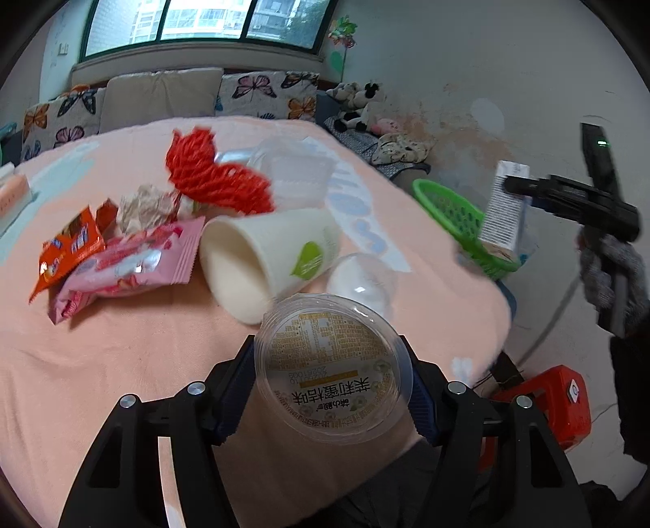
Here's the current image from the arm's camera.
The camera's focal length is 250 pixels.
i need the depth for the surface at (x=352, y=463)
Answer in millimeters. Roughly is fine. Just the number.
116
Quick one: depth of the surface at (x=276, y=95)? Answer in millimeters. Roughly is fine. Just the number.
995
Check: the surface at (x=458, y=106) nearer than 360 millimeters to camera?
no
